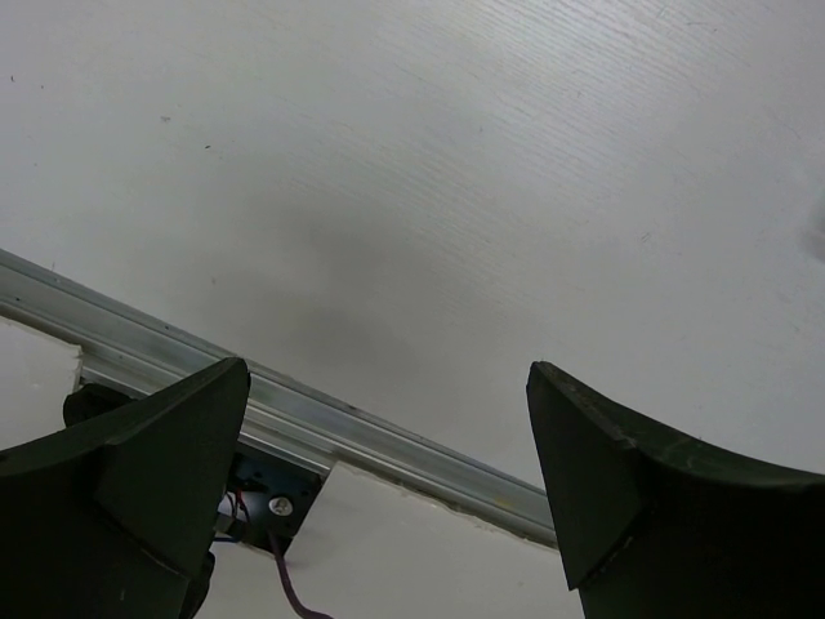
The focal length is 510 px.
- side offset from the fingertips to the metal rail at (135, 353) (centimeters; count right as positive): -19.6
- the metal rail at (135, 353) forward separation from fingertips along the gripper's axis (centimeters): 13.3
